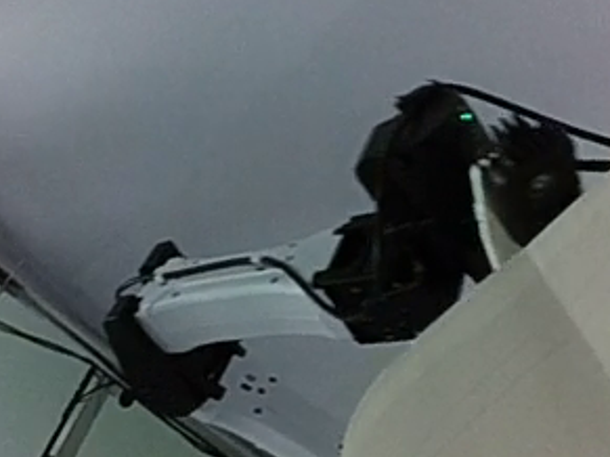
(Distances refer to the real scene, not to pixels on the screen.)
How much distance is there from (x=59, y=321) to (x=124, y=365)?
0.336 meters

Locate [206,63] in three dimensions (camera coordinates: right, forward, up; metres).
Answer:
(-0.096, 0.683, 0.159)

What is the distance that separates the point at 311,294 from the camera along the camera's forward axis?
0.454 metres

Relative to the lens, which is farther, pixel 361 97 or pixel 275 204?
pixel 275 204

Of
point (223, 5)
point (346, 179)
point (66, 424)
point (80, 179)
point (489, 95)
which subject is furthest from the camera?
point (66, 424)

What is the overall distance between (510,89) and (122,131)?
393mm

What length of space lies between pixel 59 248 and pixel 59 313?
0.089 meters

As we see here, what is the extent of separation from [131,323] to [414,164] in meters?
0.286

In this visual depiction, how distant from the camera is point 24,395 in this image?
152.6 cm

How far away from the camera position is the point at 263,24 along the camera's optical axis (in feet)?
2.139

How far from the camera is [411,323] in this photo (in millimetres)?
422

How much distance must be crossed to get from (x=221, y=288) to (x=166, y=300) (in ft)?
0.170

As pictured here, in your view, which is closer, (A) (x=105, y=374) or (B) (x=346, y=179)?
(B) (x=346, y=179)

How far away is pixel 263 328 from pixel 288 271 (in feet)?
0.171

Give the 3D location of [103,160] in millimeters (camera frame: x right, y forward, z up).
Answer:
(-218, 760, 74)

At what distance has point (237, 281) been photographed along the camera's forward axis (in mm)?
507

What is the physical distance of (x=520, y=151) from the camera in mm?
267

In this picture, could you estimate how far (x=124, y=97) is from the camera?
0.716 meters

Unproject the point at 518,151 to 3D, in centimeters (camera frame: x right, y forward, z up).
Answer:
(8.2, 26.8, 3.0)

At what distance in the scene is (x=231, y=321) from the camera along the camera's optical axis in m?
0.517

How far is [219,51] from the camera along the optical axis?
673mm

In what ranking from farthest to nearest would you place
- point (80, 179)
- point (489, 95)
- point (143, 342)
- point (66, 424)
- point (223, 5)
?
point (66, 424)
point (80, 179)
point (223, 5)
point (489, 95)
point (143, 342)

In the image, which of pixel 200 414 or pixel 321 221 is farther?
pixel 321 221
